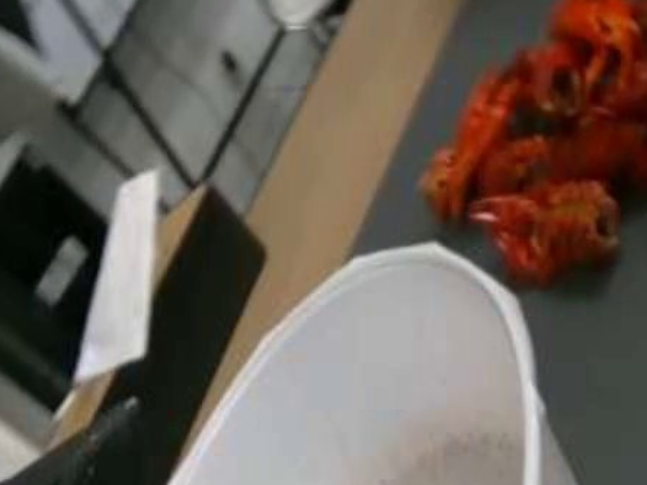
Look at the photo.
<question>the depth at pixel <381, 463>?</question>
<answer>around 36.4 cm</answer>
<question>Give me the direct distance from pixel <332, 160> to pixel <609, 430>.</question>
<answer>around 38.6 cm</answer>
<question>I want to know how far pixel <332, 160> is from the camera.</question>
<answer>around 64.3 cm</answer>
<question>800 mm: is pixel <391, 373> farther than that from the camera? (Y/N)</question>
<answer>N</answer>
